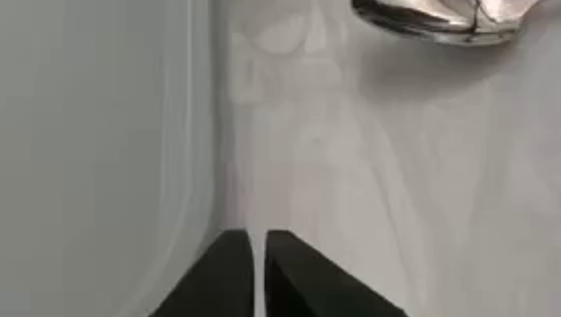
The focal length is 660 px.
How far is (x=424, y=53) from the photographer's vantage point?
276 mm

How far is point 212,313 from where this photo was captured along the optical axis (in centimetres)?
7.3

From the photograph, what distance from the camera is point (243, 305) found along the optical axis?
0.252 feet

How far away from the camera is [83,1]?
1.086 feet

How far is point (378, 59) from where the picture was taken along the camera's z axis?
0.910 ft

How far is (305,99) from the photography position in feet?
0.876

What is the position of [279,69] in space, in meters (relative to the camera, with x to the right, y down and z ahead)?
(-0.001, -0.038, 0.279)

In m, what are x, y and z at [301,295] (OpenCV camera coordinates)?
(0.002, 0.017, 0.080)

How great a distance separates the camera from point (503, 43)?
10.81 inches

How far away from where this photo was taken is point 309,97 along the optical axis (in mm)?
267

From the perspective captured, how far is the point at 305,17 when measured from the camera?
11.83 inches
